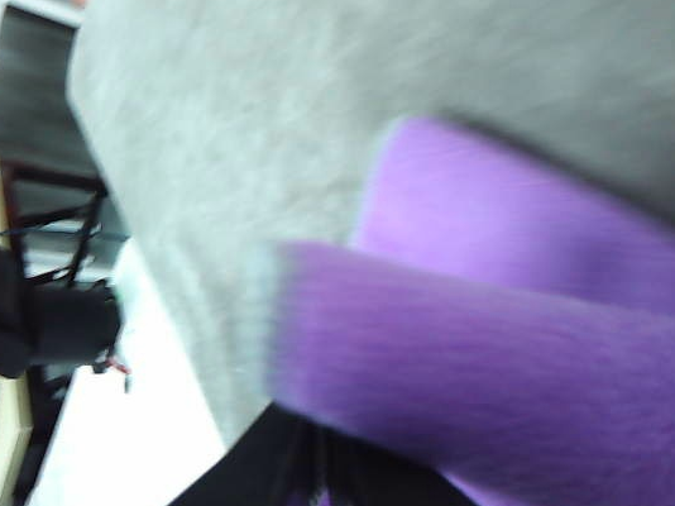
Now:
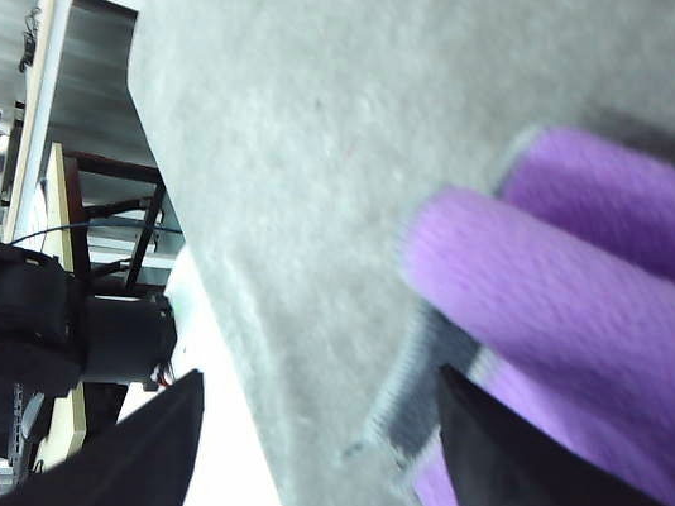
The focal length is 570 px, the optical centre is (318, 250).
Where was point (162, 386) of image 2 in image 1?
[110, 367]
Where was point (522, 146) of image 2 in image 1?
[390, 130]
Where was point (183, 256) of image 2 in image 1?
[128, 247]
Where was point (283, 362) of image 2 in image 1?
[222, 324]
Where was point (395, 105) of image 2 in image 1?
[310, 106]
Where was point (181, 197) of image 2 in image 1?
[125, 194]
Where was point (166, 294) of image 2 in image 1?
[109, 285]
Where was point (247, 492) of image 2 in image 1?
[191, 442]
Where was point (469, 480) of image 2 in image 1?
on the gripper
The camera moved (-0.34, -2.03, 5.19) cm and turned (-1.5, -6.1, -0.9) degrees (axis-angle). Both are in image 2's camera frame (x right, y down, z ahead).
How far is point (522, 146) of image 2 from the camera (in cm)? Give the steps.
Match in image 1: (390, 130)
Lens distortion: small
With the camera's turn undone = (390, 130) rotated by (1.5, 6.1, 0.9) degrees = (455, 113)
Parallax in x = 455 - 522 = -67 px
Pixels from centre = 455 - 318 = 137 px
Depth = (focal length * move right - pixels from centre * move ahead) / parallax = (570 * (-0.34) - 137 * 5.19) / (-67) = (-193.8 - 711.03) / (-67) = -904.83 / (-67) = 13.5 cm
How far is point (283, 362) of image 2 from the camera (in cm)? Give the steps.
Match in image 1: (222, 324)
Lens distortion: small
With the camera's turn undone = (222, 324) rotated by (1.5, 6.1, 0.9) degrees = (283, 307)
Parallax in y = 307 - 362 = -55 px
Pixels from centre = 307 - 250 = 57 px
Depth = (focal length * move down - pixels from centre * move ahead) / parallax = (570 * (-2.03) - 57 * 5.19) / (-55) = (-1157.1 - 295.83) / (-55) = -1452.93 / (-55) = 26.4 cm
